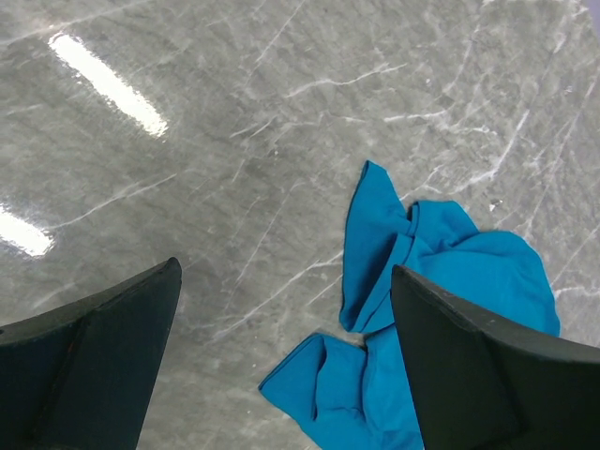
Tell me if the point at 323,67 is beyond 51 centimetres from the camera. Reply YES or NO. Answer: NO
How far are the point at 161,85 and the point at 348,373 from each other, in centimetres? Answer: About 30.4 centimetres, straight-line.
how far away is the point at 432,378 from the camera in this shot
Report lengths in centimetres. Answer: Approximately 10.2 centimetres.
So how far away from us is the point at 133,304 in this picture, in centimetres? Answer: Maybe 10.8 centimetres.
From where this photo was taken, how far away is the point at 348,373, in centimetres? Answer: Close to 36.5 centimetres.
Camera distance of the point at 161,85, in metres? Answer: 0.246 metres from the camera.
